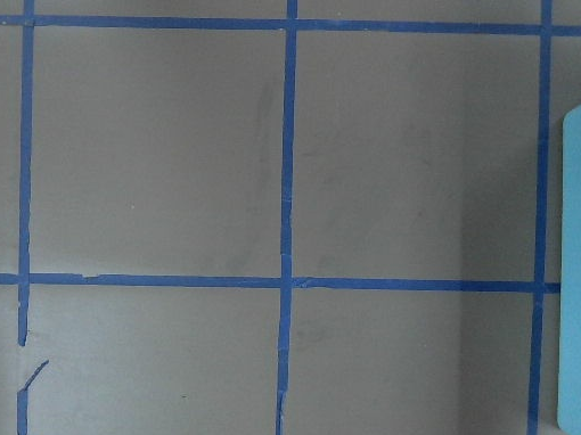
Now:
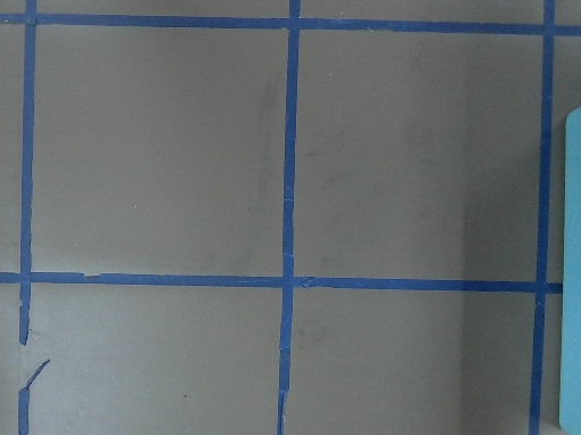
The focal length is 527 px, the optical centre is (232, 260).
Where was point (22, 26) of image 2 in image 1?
[19, 28]
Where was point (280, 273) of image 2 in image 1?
[279, 274]
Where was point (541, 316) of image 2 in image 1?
[539, 315]
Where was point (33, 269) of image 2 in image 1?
[32, 270]
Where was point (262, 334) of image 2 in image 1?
[261, 334]
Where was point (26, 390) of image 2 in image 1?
[25, 391]
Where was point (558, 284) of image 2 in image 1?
[556, 284]
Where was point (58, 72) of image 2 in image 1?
[56, 73]
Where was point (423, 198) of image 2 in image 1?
[421, 198]
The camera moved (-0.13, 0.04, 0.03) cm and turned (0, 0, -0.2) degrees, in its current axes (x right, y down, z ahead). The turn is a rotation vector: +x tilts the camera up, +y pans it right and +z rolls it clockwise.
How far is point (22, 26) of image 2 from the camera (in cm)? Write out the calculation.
Same point in image 1: (19, 28)
Lens distortion: small
Corrected for the turn = (19, 28) rotated by (0, 0, 0.2) degrees = (20, 27)
Parallax in x = 20 - 22 = -2 px, too small to triangulate
Depth by eye ≈ 48.5 cm
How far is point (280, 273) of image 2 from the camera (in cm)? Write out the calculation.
Same point in image 1: (279, 274)
Lens distortion: small
Corrected for the turn = (279, 274) rotated by (0, 0, 0.2) degrees = (279, 274)
Parallax in x = 279 - 280 = -1 px, too small to triangulate
Depth by eye ≈ 49.3 cm
